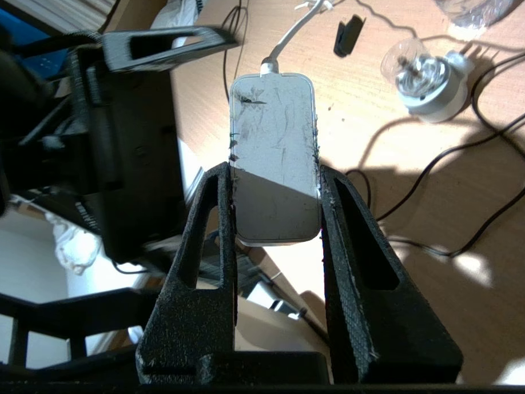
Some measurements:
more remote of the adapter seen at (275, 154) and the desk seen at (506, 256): desk
